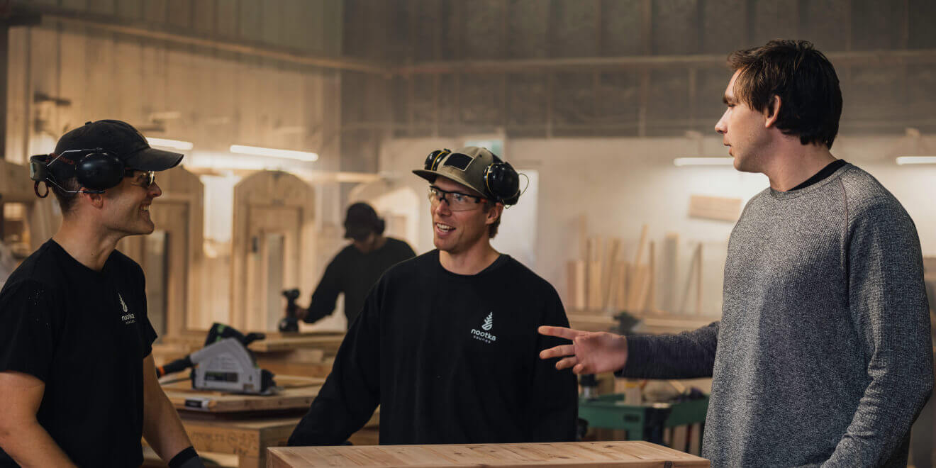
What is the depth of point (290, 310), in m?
5.617
